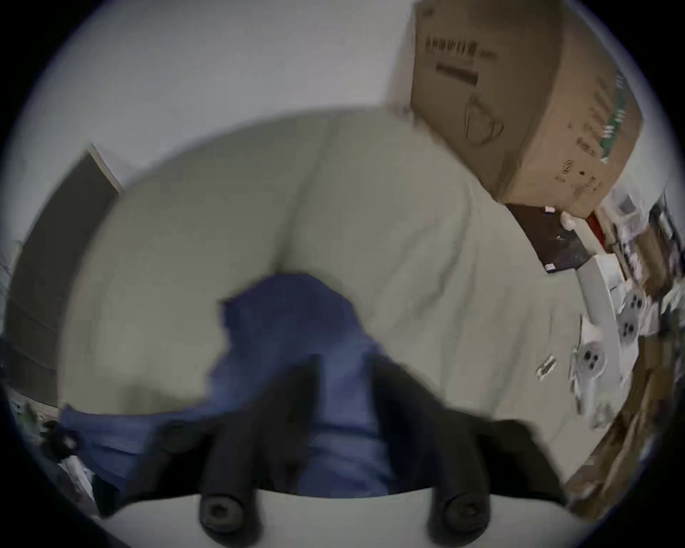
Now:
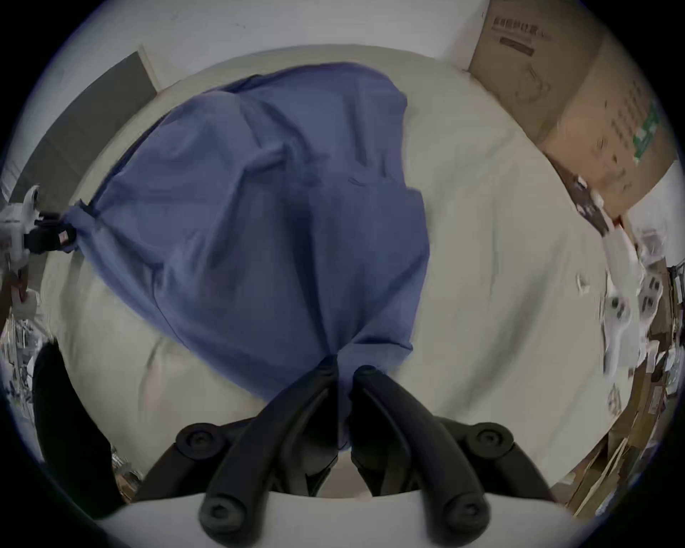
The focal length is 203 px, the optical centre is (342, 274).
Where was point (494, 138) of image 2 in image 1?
[445, 273]
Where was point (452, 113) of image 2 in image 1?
[394, 257]
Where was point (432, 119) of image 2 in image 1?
[370, 293]
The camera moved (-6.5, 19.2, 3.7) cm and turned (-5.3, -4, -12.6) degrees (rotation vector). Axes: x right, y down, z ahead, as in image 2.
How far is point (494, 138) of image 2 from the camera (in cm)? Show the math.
Same point in image 1: (445, 273)
Lens distortion: too large to triangulate
Estimated depth ≈ 18.2 cm
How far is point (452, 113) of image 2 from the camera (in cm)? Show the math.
Same point in image 1: (394, 257)
Lens distortion: too large to triangulate
Estimated depth ≈ 19.1 cm
